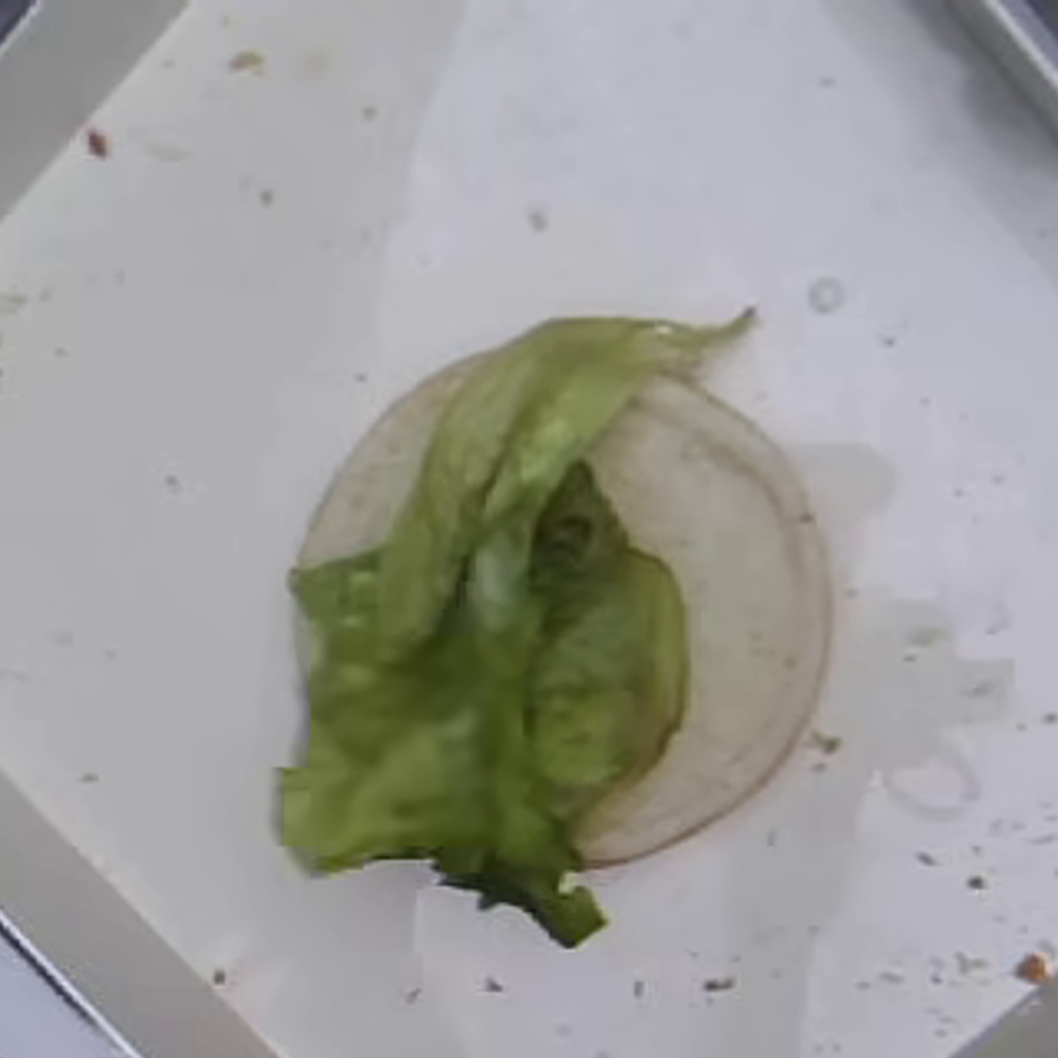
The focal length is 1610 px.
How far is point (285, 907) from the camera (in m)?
0.31
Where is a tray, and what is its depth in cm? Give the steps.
Pixel: (28, 447)
Edge pixels: (89, 1008), (1019, 120)
Size in the image = √((1019 - 89)² + (1008 - 120)²) = 1286 px
Actual size ≈ 22.5 cm
Distance from the camera = focal length × actual size / size in the image = 1610 × 22.5 / 1286 = 28.2 cm
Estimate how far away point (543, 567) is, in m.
0.26
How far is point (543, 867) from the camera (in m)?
0.27
